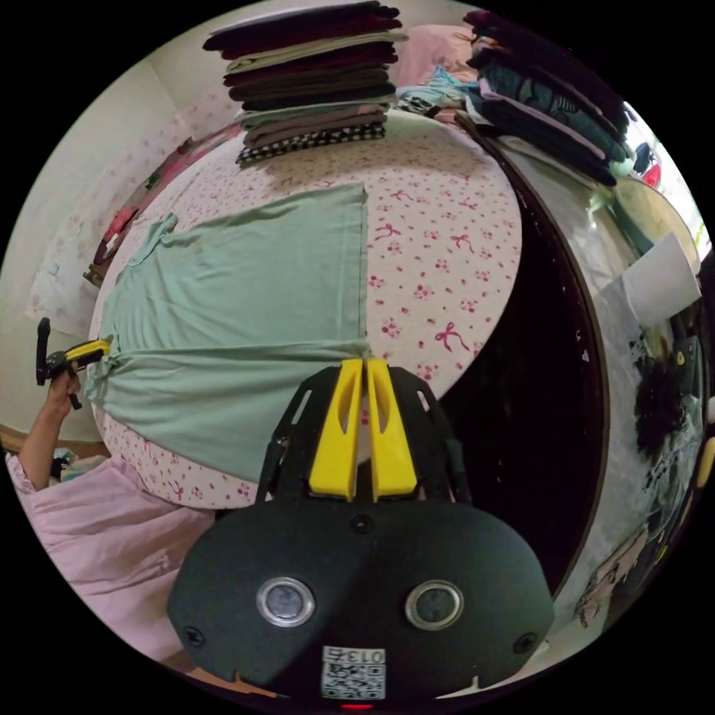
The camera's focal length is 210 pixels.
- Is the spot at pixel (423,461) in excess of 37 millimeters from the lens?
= Yes.
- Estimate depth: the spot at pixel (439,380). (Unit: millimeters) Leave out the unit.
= 183
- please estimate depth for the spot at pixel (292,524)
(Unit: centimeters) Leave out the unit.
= 4.4
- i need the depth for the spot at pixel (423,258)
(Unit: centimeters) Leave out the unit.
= 21.4
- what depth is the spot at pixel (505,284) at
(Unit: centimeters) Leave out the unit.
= 19.6
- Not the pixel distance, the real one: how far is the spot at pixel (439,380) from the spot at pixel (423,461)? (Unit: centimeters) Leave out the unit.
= 13.0
